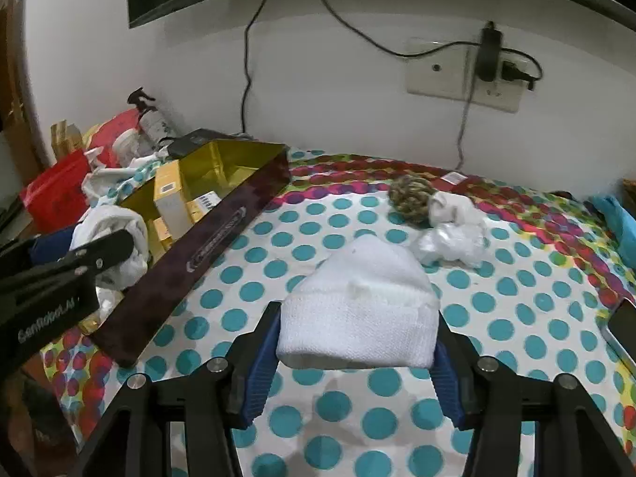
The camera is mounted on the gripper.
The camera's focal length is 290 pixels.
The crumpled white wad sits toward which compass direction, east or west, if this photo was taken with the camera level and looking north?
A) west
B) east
B
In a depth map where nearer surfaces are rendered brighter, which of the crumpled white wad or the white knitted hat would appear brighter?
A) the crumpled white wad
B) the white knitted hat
B
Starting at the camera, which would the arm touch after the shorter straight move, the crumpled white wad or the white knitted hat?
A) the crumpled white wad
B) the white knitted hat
B
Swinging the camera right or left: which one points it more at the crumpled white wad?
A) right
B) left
A
